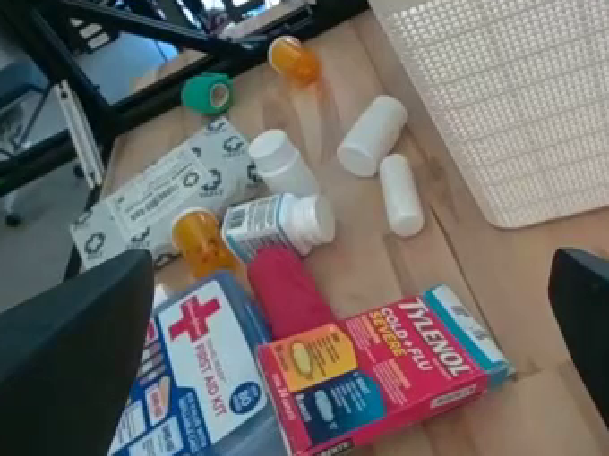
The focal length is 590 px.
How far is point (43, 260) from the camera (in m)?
2.432
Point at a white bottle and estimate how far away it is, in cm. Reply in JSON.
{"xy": [289, 220], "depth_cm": 45.3}
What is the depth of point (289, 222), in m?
0.453
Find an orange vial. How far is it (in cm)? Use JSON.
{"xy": [292, 59], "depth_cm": 68.0}
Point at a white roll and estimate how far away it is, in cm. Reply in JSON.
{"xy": [373, 136], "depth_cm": 50.5}
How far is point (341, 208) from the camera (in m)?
0.504
